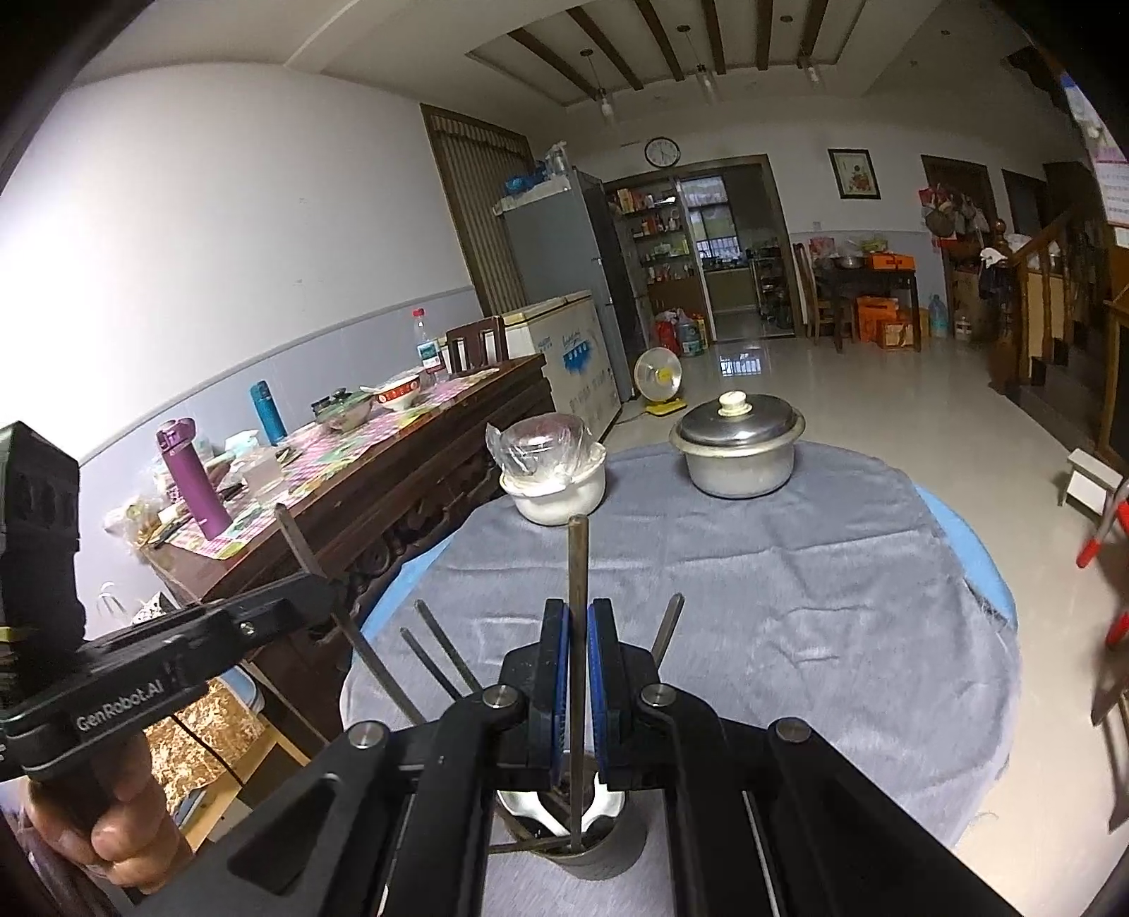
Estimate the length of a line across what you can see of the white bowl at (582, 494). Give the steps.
Actual span ≈ 14.8 cm
Opposite edges: (513, 502), (604, 490)
Span in the image = √((604 − 513)² + (502 − 490)²) = 92 px
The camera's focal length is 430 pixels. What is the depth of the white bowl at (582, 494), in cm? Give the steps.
Distance from the camera = focal length × actual span / span in the image = 430 × 14.8 / 92 = 69.2 cm
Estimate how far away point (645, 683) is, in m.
0.086
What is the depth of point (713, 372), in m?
3.414
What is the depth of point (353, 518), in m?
0.604
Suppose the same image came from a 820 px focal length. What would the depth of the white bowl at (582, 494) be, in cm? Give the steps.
Distance from the camera = focal length × actual span / span in the image = 820 × 14.8 / 92 = 131.9 cm
